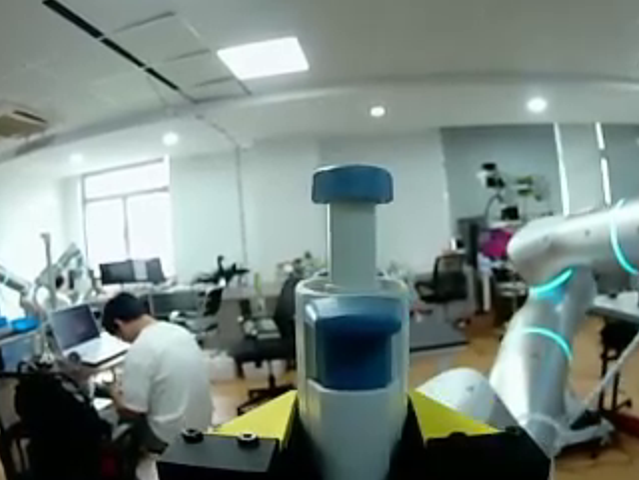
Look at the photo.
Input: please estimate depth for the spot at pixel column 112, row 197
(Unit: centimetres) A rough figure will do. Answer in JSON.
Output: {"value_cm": 550}
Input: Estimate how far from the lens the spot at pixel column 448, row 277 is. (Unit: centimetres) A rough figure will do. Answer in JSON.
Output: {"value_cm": 460}
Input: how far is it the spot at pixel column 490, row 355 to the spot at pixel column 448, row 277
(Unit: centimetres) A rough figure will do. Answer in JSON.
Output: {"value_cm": 116}
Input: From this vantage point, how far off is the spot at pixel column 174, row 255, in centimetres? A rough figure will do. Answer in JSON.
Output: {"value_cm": 536}
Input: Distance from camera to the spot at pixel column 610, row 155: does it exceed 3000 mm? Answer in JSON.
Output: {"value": true}
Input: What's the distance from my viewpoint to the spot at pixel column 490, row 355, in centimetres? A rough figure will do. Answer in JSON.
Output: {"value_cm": 367}
